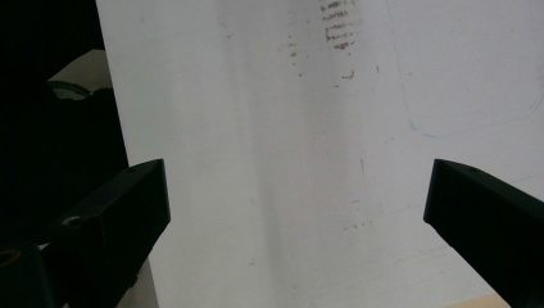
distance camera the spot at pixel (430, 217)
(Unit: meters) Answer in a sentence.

It's roughly 0.098 m from the lens.

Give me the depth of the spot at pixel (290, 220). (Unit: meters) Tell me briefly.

Roughly 0.296 m.

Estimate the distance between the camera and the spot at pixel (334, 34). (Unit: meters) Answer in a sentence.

I'd estimate 0.297 m.

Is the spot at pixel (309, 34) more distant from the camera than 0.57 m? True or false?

false

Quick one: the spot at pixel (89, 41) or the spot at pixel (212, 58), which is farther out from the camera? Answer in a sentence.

It's the spot at pixel (89, 41).

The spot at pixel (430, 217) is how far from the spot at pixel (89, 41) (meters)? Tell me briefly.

Looks like 0.515 m.

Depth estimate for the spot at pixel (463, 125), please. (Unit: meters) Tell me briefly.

Looks like 0.317 m.

